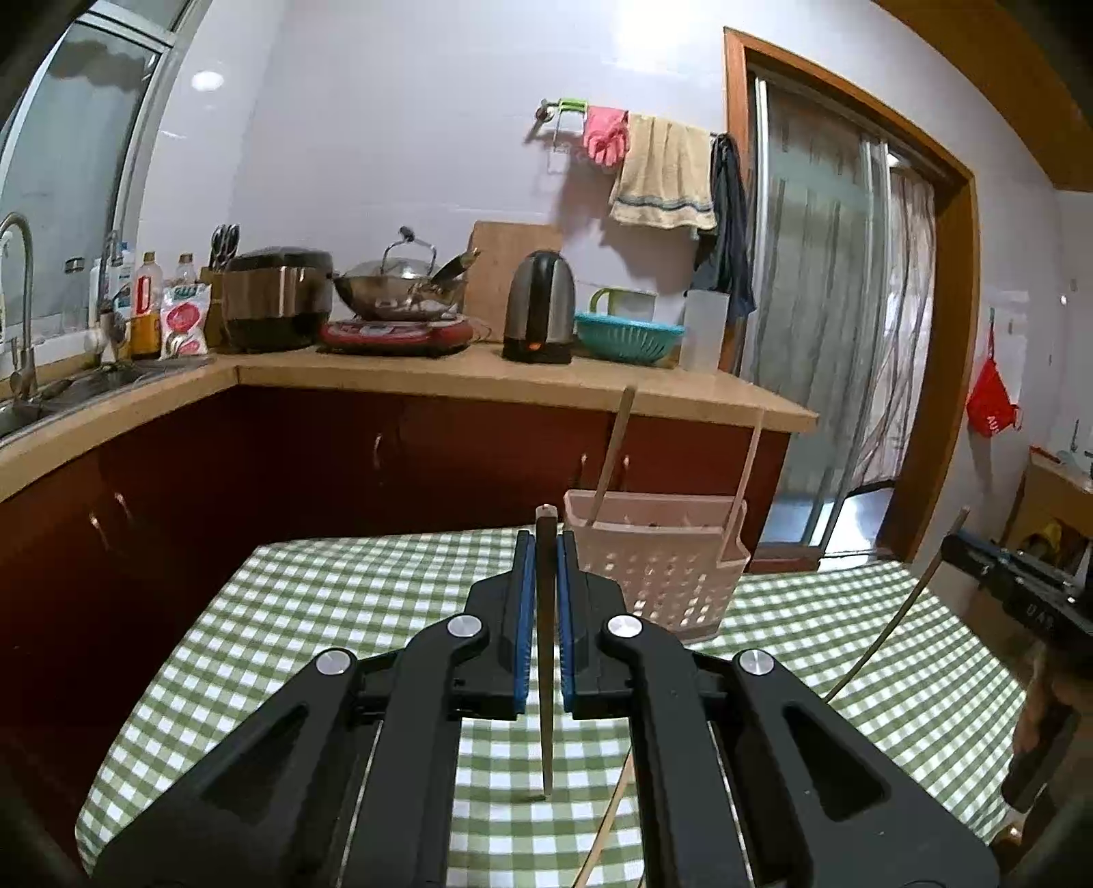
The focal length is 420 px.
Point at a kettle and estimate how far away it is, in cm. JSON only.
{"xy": [540, 294], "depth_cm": 77.9}
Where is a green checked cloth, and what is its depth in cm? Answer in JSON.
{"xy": [320, 599], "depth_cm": 39.3}
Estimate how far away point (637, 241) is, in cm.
113.2
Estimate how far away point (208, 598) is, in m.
0.58
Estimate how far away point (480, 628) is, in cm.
7.6
